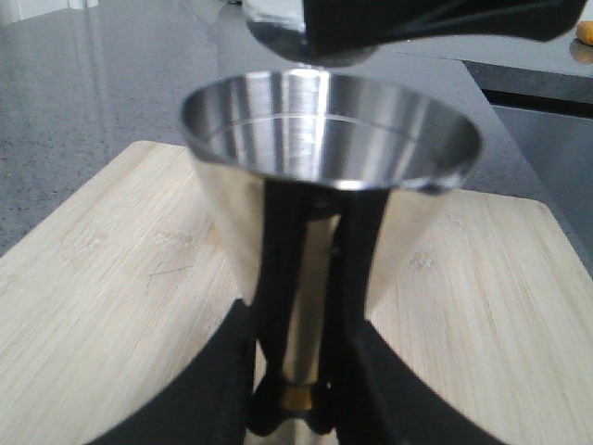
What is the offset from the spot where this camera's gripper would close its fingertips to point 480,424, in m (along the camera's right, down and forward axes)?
(0.063, 0.042, 0.041)

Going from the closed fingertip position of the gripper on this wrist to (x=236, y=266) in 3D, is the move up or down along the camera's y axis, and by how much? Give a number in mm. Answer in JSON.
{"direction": "up", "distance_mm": 23}

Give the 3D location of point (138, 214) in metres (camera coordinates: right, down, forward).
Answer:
(-0.083, 0.006, 0.241)

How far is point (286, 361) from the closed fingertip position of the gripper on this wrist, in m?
0.03

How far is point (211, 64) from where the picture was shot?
550 mm

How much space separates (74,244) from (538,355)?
20.8 cm

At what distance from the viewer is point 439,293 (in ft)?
0.70

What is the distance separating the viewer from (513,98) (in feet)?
2.41

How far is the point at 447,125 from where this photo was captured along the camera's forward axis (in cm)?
7.5

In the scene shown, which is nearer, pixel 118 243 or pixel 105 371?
pixel 105 371

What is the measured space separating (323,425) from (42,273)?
5.93 inches

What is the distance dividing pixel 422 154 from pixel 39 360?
0.15 m

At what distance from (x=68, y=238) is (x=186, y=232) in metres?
0.05

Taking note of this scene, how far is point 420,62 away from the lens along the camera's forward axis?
2.143 ft

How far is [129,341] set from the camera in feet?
0.56

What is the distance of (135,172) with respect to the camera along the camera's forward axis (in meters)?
0.28

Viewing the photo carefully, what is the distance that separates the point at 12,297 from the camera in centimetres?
18.4

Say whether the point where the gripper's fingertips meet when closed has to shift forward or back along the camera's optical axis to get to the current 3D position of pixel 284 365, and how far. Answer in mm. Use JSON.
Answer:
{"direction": "back", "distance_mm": 29}

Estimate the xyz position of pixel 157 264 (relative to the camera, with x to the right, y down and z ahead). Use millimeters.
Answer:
(-64, 28, 209)

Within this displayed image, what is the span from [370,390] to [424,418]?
11 mm

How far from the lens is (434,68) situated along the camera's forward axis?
636mm

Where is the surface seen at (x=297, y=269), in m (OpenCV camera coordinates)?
(0.000, 0.009, 0.062)

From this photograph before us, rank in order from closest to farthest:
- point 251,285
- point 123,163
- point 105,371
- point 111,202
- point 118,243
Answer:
point 251,285 → point 105,371 → point 118,243 → point 111,202 → point 123,163

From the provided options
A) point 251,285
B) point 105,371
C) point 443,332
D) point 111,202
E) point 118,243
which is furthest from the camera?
point 111,202

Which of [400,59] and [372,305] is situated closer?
[372,305]

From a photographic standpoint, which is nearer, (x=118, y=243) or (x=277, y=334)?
(x=277, y=334)

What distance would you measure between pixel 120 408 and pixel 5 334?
5.6 cm
